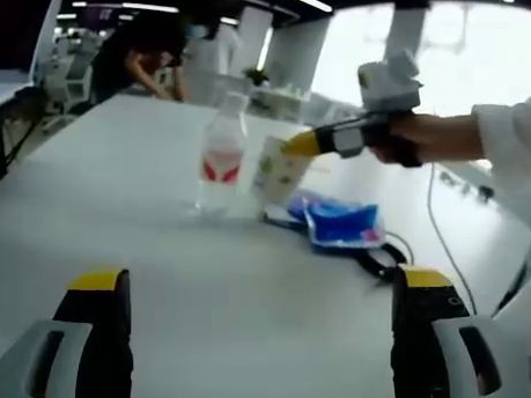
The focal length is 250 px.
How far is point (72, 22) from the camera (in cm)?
355.8
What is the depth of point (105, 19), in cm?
242.3
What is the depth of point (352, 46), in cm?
345.5
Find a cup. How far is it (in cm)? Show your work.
Location: (280, 171)
Edges: (257, 164), (297, 184)
Apparent span = sqrt((297 - 257)^2 + (184 - 164)^2) = 45 px
Actual span ≈ 5.9 cm
Depth = focal length * actual span / apparent span = 250 * 5.9 / 45 = 32.8 cm
